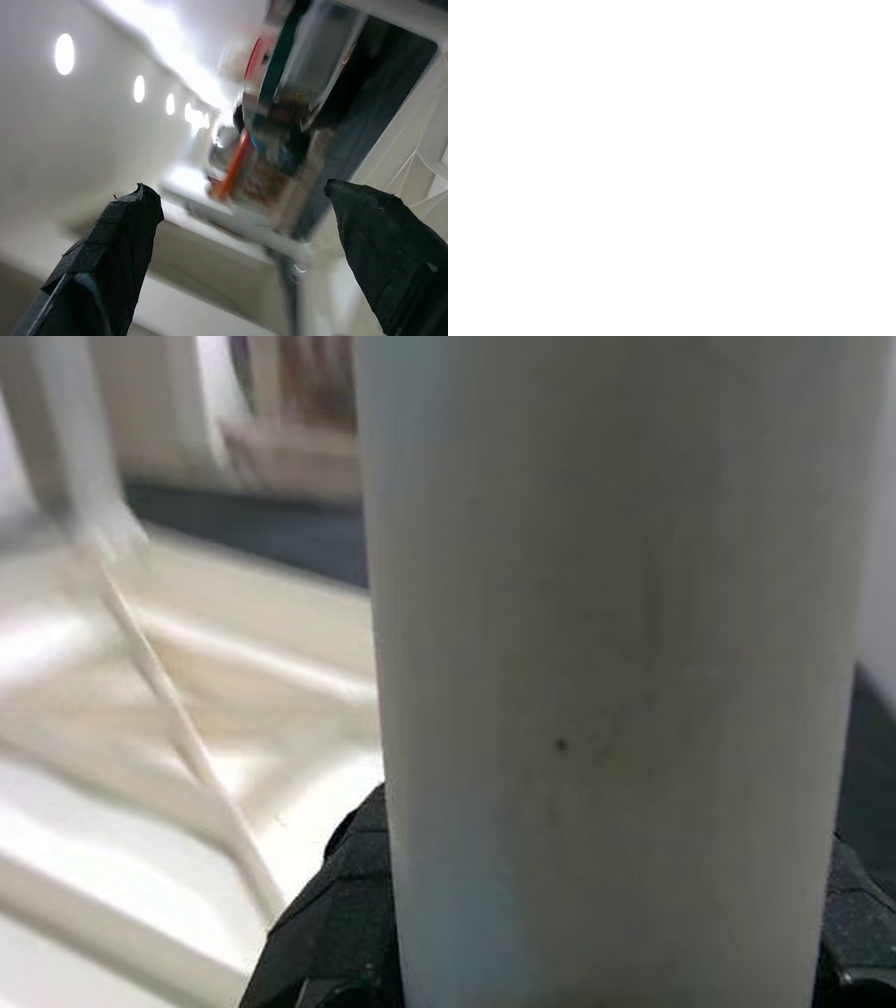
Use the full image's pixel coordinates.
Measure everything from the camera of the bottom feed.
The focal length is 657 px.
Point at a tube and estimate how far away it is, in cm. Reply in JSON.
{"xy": [613, 661], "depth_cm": 5.1}
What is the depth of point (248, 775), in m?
0.328
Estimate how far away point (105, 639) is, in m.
0.418
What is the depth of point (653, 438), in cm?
4.7
